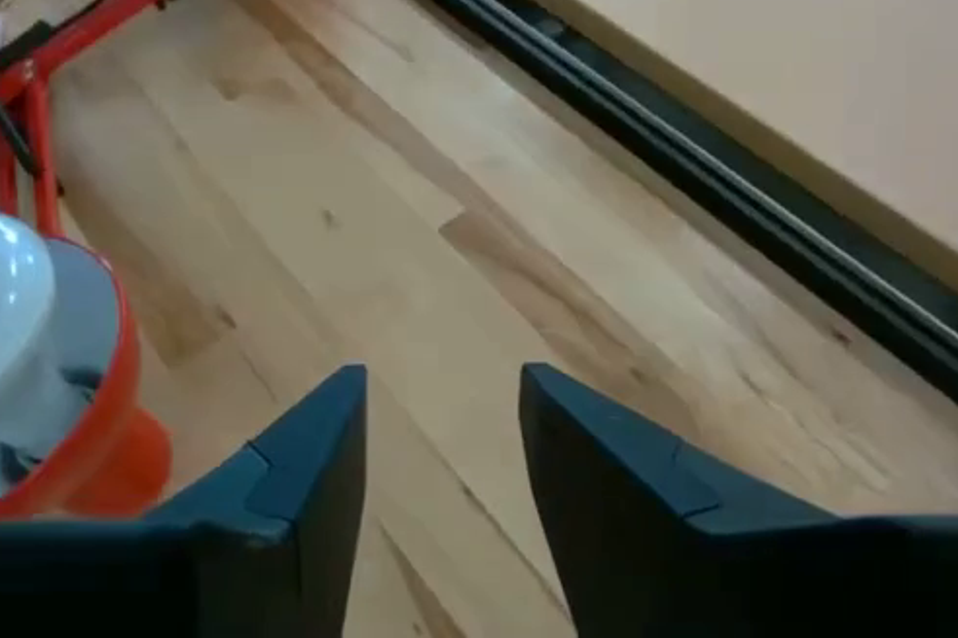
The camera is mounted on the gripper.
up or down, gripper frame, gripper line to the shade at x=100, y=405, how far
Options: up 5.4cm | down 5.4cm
down 5.4cm
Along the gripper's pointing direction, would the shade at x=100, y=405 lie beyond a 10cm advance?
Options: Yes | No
No
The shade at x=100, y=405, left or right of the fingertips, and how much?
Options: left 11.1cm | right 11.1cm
left 11.1cm
